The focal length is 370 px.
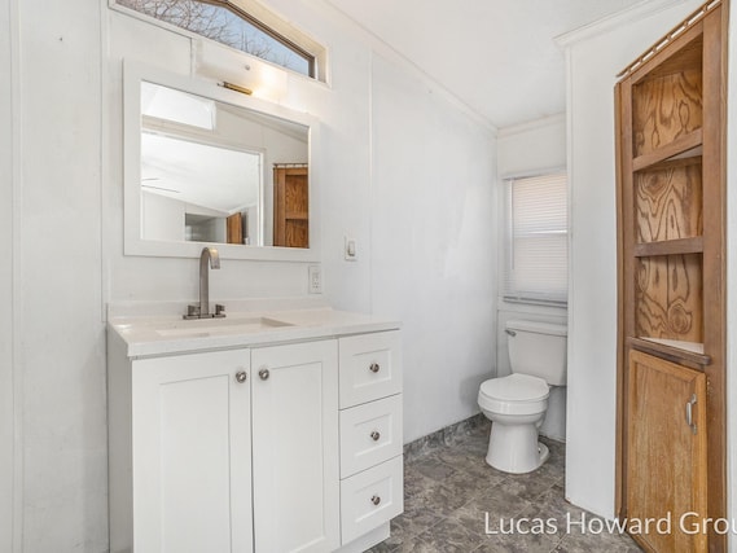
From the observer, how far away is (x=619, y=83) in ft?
5.39

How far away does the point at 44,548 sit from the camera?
1176 millimetres

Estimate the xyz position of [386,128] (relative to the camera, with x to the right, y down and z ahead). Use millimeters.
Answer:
(104, -854, 2150)

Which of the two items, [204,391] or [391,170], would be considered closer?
[204,391]

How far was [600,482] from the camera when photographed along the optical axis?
5.72 ft

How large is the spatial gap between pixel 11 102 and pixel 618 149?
2268 mm

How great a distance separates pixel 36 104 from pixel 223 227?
685 mm

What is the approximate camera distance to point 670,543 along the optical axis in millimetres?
1340

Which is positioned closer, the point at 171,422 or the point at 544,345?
the point at 171,422

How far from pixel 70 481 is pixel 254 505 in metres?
0.65

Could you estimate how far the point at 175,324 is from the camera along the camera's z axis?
1358 millimetres

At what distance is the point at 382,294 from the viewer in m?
2.12

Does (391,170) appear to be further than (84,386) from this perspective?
Yes

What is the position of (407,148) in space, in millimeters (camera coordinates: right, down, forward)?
(235, -781, 2266)

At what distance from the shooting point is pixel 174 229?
144 centimetres

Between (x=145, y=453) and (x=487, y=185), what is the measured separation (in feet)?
8.84

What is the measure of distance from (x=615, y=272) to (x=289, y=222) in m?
1.50

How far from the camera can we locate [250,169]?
1.65 metres

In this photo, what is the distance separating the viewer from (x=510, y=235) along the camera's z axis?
115 inches

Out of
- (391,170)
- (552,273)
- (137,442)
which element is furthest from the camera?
(552,273)

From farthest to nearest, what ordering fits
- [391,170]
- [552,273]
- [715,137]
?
[552,273] → [391,170] → [715,137]

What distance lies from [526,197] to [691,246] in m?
1.63

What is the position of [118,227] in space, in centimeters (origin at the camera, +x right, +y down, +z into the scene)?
(-90, -18, 132)
